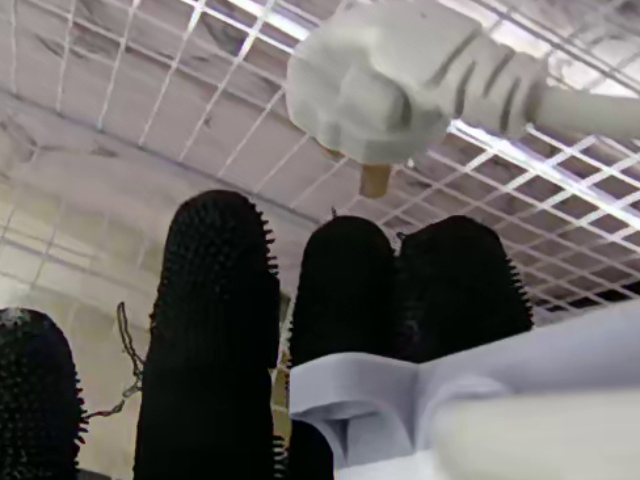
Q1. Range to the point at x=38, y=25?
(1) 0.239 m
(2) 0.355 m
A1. (1)

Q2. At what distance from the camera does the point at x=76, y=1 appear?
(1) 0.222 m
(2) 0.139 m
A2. (1)

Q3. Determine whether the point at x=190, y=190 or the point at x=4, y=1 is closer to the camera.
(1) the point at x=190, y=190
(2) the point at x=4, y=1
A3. (2)

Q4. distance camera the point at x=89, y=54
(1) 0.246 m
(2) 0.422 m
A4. (1)

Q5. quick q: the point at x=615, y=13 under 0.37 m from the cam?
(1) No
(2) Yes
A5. (2)

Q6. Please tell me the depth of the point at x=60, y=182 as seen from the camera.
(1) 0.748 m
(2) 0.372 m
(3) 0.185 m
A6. (2)

